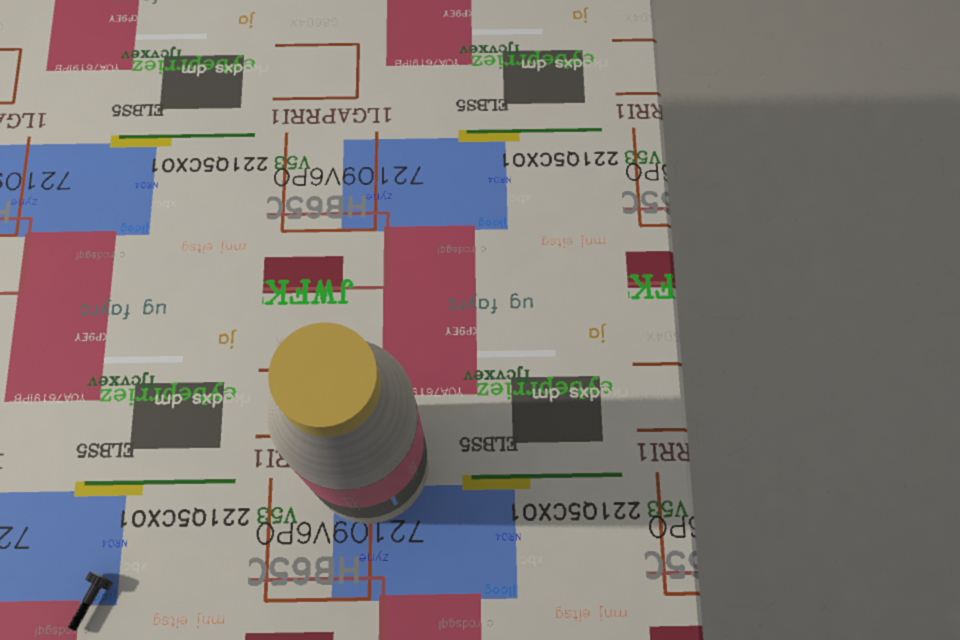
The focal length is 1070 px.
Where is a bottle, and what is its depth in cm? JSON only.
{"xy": [347, 422], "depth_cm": 29.5}
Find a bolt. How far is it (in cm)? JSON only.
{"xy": [89, 597], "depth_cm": 40.0}
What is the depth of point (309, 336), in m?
0.30
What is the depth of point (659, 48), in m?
1.21
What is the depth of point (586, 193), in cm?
45.9
